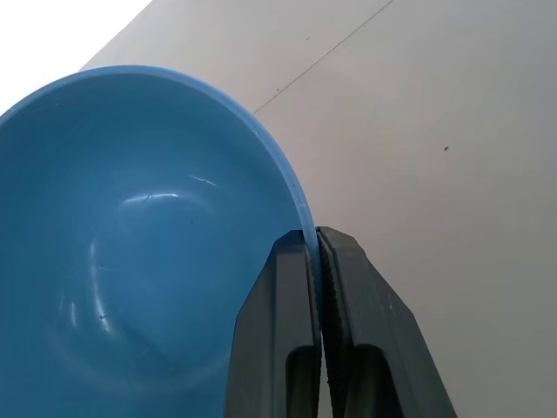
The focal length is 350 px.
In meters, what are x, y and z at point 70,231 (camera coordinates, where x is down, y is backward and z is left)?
(0.009, -0.145, 0.089)

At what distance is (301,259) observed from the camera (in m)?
0.074

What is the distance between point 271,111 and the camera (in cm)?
25.3

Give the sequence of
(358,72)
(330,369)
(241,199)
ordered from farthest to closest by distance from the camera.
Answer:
(358,72) > (241,199) > (330,369)

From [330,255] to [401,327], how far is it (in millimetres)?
21

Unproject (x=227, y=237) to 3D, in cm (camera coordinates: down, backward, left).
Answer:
(1.0, -12.9, 1.9)

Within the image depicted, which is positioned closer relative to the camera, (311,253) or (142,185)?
(311,253)

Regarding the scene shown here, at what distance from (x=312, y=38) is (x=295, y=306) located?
0.833ft

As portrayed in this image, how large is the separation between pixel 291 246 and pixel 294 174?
0.062 feet

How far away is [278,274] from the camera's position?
71 mm

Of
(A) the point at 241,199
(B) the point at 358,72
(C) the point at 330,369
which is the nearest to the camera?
(C) the point at 330,369

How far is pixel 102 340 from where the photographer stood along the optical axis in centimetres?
14.1

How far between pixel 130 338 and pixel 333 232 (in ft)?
0.344

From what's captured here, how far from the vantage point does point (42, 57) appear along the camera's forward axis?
23.91 inches

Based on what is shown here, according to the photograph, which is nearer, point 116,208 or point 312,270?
point 312,270

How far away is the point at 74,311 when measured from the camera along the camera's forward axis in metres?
0.144

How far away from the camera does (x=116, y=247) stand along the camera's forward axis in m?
0.145

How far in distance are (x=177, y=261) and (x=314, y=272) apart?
0.077 m

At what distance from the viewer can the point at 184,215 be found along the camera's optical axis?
138 millimetres

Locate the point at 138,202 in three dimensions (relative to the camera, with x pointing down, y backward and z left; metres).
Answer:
(-0.004, -0.143, 0.059)

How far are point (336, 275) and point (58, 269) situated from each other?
0.128 meters

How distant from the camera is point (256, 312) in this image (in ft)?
0.216

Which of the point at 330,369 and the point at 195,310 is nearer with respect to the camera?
the point at 330,369
